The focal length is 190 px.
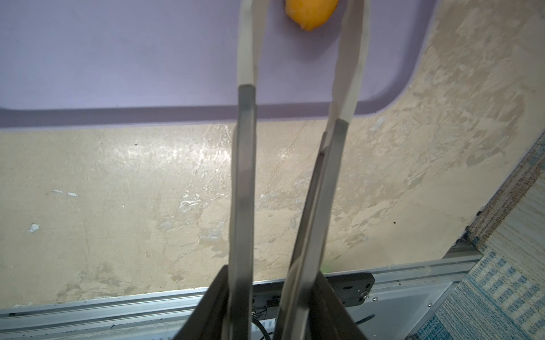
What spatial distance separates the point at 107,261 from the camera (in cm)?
20.2

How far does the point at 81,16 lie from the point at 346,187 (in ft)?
0.78

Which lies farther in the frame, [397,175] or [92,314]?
[92,314]

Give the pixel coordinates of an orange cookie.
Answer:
(310,11)

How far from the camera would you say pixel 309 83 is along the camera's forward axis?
149mm

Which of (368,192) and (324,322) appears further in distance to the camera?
(368,192)

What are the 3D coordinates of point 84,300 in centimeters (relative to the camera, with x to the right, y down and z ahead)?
(-22.0, 14.6, 22.7)

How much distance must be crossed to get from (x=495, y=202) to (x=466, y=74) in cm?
28.9

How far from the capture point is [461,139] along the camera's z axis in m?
0.20

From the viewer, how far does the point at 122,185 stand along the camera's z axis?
0.16 meters

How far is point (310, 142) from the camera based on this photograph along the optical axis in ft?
0.58

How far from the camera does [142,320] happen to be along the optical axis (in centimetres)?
26.3

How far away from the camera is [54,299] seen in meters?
0.21

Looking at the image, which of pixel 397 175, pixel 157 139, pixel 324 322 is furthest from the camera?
pixel 397 175

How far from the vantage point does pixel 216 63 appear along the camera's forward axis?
0.435ft

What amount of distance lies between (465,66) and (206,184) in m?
0.25

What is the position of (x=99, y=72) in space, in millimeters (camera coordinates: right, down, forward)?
(-111, -58, 124)

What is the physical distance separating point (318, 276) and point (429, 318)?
0.56 m
